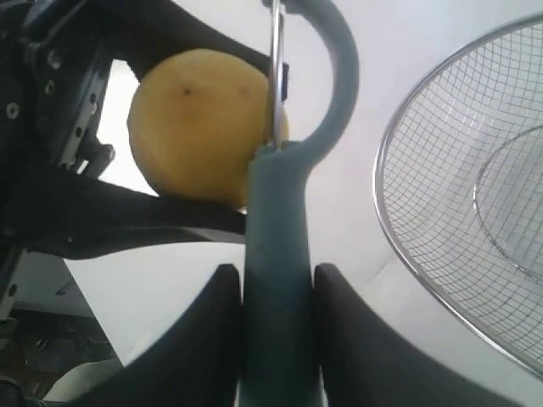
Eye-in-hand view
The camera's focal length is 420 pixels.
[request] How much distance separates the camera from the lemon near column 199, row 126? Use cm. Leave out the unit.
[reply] 12.3
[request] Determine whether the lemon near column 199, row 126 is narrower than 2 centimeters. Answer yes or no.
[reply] no
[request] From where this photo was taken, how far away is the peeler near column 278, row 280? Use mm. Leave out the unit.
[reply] 101
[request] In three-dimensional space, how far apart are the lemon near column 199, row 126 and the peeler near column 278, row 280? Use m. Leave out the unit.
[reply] 0.051
